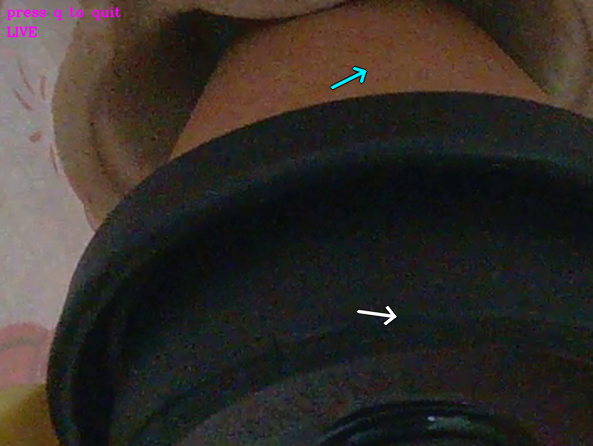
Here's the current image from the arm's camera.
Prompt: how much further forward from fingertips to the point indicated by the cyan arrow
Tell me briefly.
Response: 1.7 centimetres ahead.

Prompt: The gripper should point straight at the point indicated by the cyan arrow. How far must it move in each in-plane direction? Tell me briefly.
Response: I'd say 0.1 centimetres to the right and 4.5 centimetres up.

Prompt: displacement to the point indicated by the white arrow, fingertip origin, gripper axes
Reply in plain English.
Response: To get to the point indicated by the white arrow: 0.3 centimetres to the right, 3.4 centimetres up and 2.1 centimetres back.

